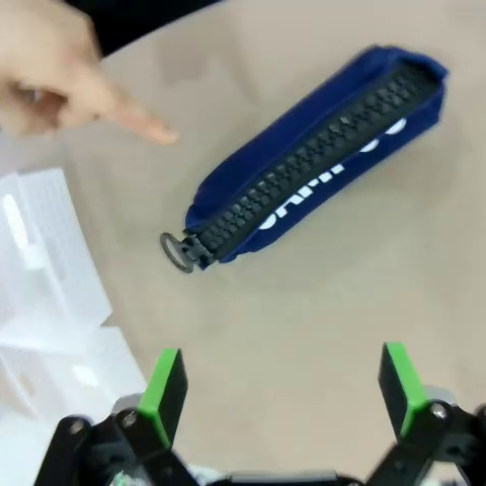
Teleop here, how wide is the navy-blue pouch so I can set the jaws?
Just about 7.4 cm.

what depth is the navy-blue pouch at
That's 18.5 cm.

